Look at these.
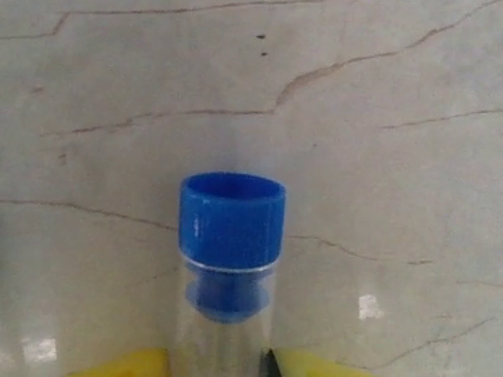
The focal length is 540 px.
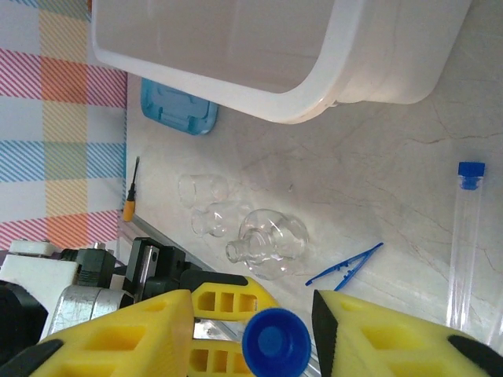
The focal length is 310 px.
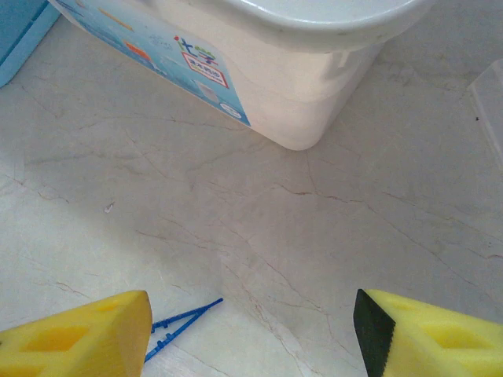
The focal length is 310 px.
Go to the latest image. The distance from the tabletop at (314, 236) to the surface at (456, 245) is 99 millimetres.
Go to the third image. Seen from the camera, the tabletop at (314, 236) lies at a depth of 231 millimetres.
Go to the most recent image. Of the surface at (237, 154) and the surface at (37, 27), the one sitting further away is the surface at (37, 27).
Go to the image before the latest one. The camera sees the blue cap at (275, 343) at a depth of 141 millimetres.
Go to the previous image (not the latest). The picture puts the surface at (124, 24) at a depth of 333 millimetres.
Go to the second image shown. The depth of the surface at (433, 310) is 257 millimetres.
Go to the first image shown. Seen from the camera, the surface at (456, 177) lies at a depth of 91 millimetres.
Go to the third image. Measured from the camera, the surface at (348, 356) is 210 millimetres away.
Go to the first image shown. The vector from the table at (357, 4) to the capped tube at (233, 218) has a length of 37 millimetres.
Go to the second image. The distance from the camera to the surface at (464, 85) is 229 millimetres.
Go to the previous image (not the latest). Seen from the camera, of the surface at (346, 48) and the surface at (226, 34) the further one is the surface at (226, 34).
